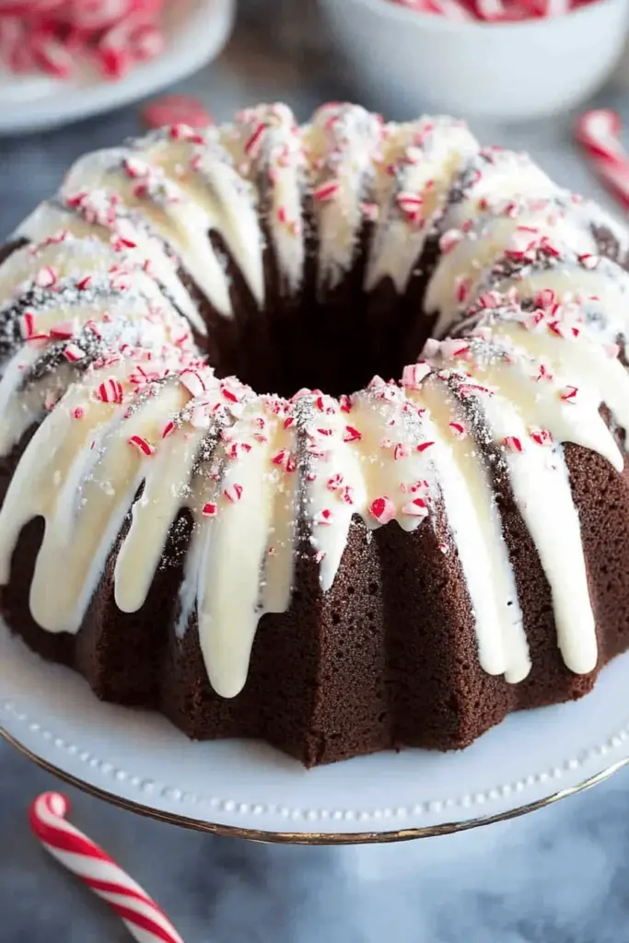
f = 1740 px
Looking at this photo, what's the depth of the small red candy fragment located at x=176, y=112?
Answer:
69.8 cm
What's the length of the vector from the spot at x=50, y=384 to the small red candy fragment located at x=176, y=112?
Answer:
25.3 cm
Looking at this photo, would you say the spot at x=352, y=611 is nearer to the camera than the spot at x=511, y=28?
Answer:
yep
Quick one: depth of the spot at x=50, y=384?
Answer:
47.6 cm
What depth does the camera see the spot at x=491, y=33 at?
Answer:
62.5 cm
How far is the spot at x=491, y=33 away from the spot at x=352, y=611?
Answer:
26.7 cm
